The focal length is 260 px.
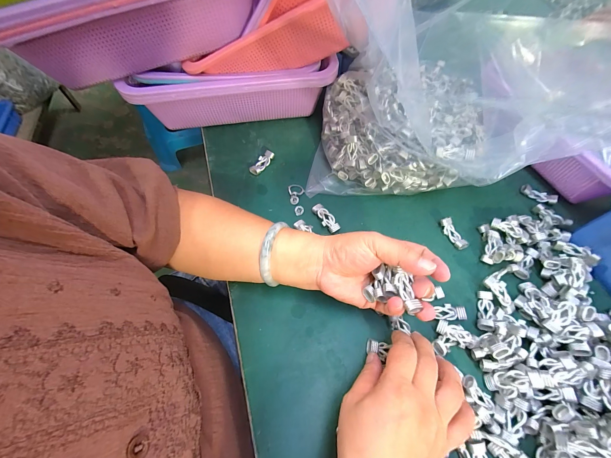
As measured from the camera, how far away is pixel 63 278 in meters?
0.152

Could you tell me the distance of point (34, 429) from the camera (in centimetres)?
12.3

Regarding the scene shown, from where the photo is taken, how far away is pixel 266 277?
0.836ft

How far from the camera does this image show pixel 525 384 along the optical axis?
0.237 meters

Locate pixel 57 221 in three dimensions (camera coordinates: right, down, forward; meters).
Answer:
(-0.153, -0.005, 0.159)

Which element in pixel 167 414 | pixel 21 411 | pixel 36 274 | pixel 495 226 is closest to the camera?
pixel 21 411

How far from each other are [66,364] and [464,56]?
0.567 m

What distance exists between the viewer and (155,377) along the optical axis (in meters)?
0.173

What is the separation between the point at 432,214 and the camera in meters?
0.360

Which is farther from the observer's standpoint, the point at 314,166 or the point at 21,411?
the point at 314,166

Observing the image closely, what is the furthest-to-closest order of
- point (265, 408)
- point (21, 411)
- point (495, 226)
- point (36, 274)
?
point (495, 226) > point (265, 408) > point (36, 274) > point (21, 411)

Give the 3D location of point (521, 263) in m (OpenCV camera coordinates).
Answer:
(0.271, 0.043, 0.322)

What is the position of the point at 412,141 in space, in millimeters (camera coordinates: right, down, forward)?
(135, -111, 325)

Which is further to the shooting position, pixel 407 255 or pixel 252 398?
pixel 252 398

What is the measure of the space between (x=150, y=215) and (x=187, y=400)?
156 mm

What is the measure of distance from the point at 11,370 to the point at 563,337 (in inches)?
16.95

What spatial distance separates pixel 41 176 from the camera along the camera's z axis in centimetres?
16.4

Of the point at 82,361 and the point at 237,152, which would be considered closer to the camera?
the point at 82,361

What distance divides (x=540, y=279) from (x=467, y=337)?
0.136 metres

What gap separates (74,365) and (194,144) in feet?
4.041

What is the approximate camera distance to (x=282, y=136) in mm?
420

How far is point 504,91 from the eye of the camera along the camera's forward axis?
0.415m

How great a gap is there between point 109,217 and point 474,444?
365 mm
